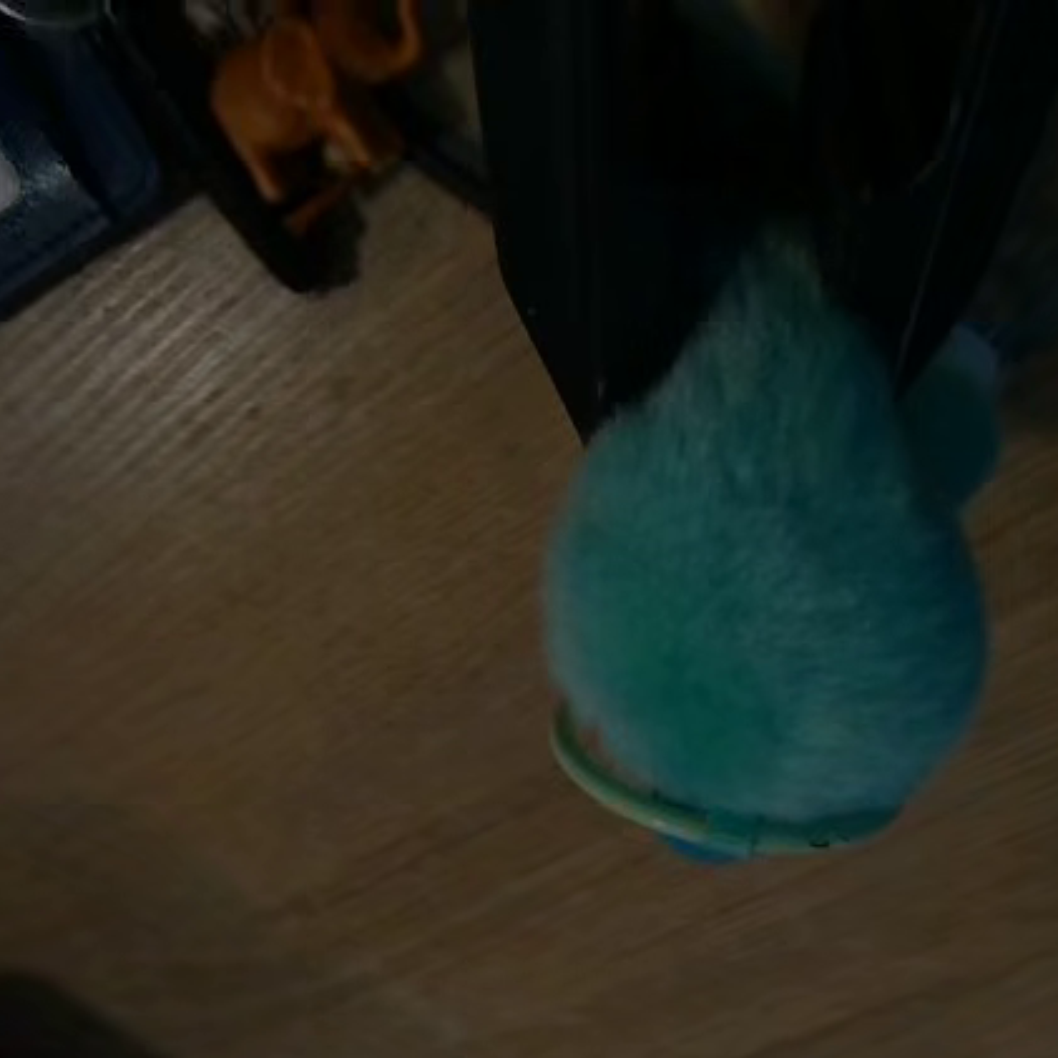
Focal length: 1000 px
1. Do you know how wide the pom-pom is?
4.0 cm
